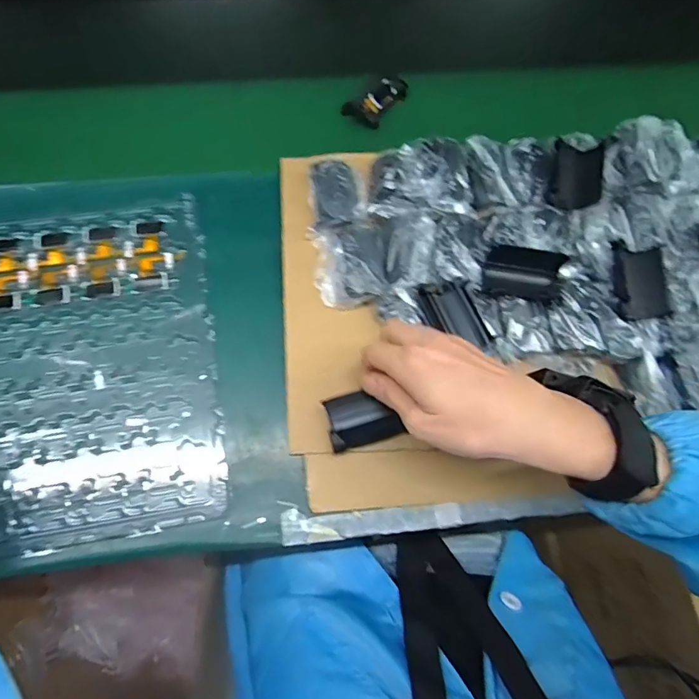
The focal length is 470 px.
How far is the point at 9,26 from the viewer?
69.7 cm

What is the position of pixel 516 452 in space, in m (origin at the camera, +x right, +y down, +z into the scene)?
(0.099, 0.062, 0.296)

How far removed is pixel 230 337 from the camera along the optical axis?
41.4cm

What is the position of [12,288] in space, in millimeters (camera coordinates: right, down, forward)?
(-314, -57, 401)

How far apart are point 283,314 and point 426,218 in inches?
6.44

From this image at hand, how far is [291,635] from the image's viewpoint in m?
0.471

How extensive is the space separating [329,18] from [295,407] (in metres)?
0.916

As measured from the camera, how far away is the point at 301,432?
403 mm

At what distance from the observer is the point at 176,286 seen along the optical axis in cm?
42.2

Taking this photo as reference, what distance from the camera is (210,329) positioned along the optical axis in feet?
1.361

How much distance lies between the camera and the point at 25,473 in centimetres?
36.1

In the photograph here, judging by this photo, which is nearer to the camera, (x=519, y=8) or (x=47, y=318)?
(x=47, y=318)

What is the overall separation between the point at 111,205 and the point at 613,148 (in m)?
0.512

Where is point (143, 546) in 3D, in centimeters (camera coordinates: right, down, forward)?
(-16.8, 15.8, 36.5)

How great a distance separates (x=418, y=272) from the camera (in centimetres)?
42.8

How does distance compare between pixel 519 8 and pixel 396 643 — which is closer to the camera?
pixel 396 643

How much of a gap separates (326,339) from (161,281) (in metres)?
0.165

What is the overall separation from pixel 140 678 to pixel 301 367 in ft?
2.322

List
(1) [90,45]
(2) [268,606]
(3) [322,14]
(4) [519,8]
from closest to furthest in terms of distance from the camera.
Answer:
(2) [268,606] < (1) [90,45] < (3) [322,14] < (4) [519,8]

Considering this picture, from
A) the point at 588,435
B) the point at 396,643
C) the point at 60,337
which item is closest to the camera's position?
the point at 588,435

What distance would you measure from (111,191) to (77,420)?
0.739ft

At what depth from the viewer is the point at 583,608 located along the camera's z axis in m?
0.782
